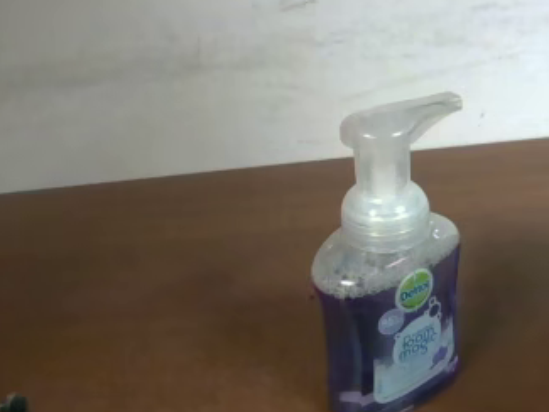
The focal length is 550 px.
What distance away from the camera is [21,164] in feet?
2.23

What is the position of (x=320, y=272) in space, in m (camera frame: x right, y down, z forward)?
(0.023, 0.032, 0.265)

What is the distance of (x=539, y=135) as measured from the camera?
59.7 centimetres

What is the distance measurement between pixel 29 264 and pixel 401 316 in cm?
39.0

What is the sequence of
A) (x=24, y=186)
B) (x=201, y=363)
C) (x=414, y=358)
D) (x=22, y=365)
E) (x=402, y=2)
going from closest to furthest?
(x=414, y=358) → (x=201, y=363) → (x=22, y=365) → (x=402, y=2) → (x=24, y=186)

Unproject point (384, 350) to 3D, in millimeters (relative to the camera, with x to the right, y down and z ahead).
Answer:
(55, 73, 270)

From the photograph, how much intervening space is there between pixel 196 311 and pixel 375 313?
193mm

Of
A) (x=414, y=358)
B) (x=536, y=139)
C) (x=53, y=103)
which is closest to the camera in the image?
(x=414, y=358)

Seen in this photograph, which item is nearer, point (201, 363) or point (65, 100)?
point (201, 363)

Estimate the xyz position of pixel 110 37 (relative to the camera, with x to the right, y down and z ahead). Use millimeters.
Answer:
(-171, -177, 596)

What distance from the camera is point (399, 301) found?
258 millimetres

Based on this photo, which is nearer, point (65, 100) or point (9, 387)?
point (9, 387)

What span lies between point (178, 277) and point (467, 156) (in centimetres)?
33.4

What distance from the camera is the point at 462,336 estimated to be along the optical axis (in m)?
0.34

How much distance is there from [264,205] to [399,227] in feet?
1.04

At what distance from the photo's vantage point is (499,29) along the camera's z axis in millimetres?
549

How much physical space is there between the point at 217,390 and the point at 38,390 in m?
0.12

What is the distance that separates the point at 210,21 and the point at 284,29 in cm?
7.7

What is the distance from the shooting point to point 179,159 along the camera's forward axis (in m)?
0.66

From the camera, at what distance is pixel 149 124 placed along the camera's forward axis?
0.64 metres

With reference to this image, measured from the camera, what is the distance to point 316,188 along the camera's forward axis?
1.877 feet

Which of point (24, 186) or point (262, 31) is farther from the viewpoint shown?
point (24, 186)

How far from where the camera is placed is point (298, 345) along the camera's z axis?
0.36 m
